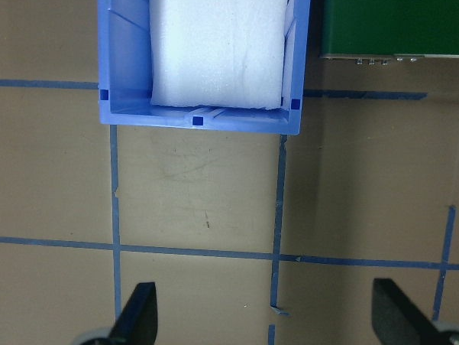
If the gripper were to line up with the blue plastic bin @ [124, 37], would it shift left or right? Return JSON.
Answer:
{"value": "left"}
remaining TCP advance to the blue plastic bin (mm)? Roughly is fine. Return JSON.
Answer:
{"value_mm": 233}
